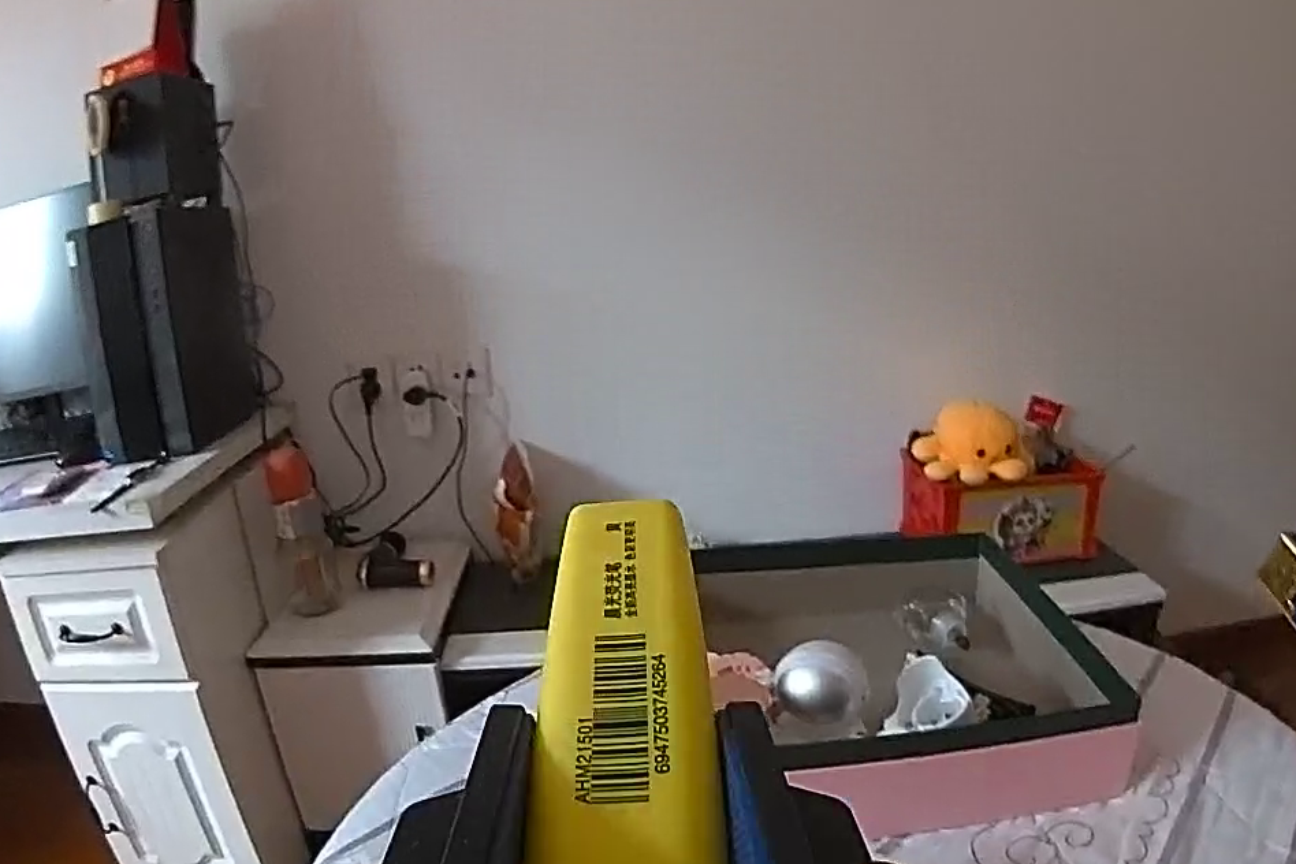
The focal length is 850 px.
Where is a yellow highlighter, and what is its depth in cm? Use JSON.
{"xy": [630, 708], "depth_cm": 11.0}
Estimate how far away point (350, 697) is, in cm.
118.9
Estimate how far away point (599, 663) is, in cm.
11.7
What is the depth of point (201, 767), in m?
1.05
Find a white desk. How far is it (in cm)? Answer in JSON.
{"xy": [90, 599], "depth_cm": 95.4}
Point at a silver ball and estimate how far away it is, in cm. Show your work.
Location: (818, 677)
Edge pixels: (773, 667), (868, 696)
Size in pixels = √((868 − 773)² + (696 − 667)²) = 99 px
True size ≈ 5.0 cm
Depth = focal length × true size / size in pixels = 850 × 5.0 / 99 = 42.9 cm
